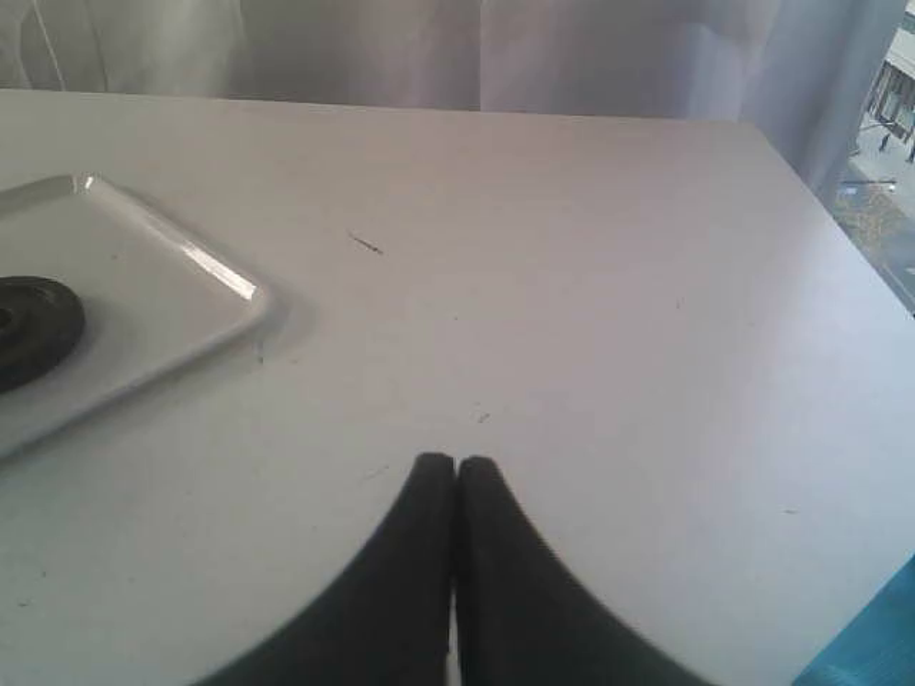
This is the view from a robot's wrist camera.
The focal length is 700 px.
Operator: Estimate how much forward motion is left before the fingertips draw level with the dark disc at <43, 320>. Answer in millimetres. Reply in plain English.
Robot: Moving straight along its axis, the tool tip reaches the level of the dark disc at <43, 320> after 246 mm.
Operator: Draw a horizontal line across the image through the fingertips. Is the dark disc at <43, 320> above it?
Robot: Yes.
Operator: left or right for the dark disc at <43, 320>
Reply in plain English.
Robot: Horizontally, the dark disc at <43, 320> is offset from the gripper to the left.
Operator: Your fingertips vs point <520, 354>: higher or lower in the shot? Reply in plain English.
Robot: In the shot, the fingertips appear lower than point <520, 354>.
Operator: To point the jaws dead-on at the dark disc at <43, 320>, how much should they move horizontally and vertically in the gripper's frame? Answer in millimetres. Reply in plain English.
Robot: In the gripper's frame, pointing the fingers straight at the dark disc at <43, 320> calls for a shift of 210 mm to the left and 60 mm down.
